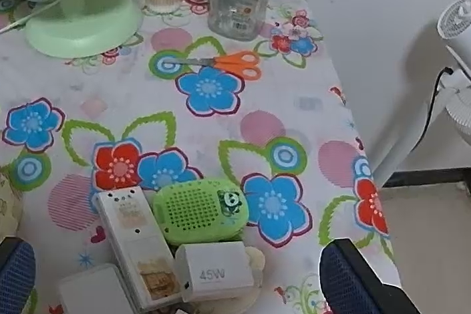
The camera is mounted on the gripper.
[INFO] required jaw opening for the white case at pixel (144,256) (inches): 1.8
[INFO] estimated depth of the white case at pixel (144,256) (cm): 34.6
